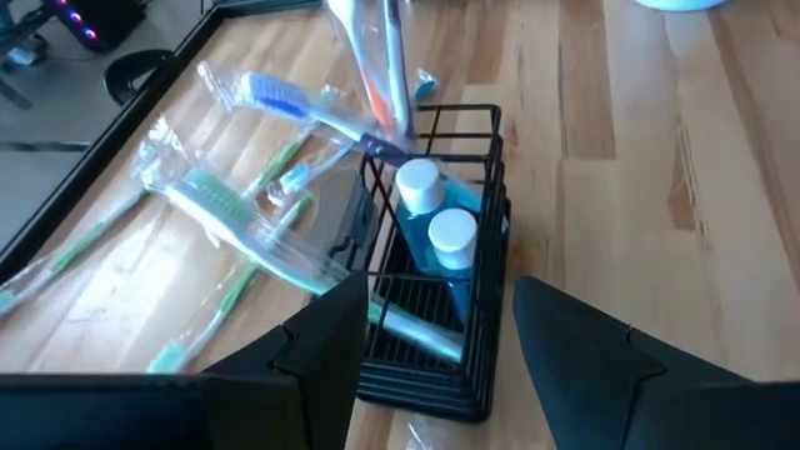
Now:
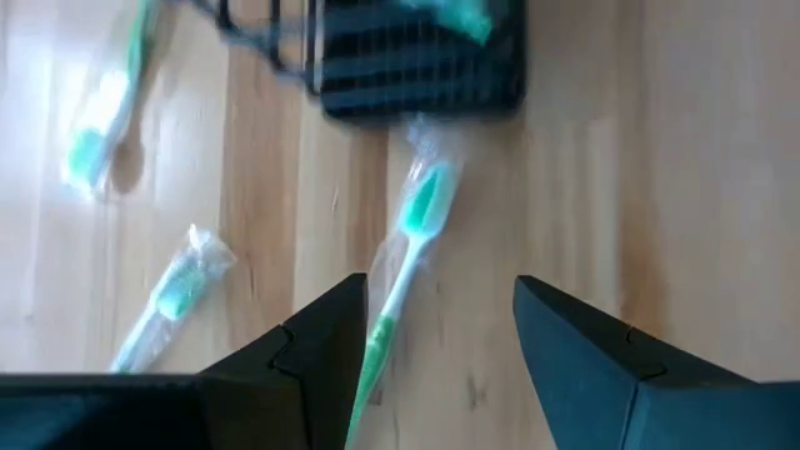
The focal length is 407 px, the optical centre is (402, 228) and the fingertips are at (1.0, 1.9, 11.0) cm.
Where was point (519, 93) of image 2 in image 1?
[487, 406]
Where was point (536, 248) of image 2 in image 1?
out of view
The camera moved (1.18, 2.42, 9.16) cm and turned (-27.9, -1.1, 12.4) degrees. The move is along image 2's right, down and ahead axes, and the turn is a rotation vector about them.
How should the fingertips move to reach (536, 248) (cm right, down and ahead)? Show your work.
In image 1: out of view, so can't triangulate
Estimated depth ≈ 15.5 cm
Right of the camera = (x − centre x) × depth ÷ focal length = (536 − 402) × 15.5 ÷ 407 = 5.1 cm
Down from the camera = (y − centre y) × depth ÷ focal length = (248 − 228) × 15.5 ÷ 407 = 0.8 cm
Offset = (right, down, depth) − fingertips = (5.1, 0.8, 15.5) − (1.0, 1.9, 11.0) = (4.1, -1.1, 4.5) cm
Between the fingers? no
